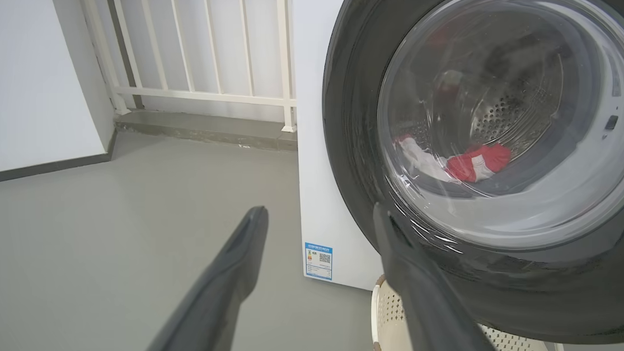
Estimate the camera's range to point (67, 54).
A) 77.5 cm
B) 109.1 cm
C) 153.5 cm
B

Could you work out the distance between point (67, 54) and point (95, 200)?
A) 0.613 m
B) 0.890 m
A

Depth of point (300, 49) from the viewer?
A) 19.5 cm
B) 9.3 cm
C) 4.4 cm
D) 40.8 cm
D

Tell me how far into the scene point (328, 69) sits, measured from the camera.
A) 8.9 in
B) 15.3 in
B

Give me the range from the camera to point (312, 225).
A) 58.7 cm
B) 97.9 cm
A

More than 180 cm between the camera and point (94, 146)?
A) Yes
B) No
B

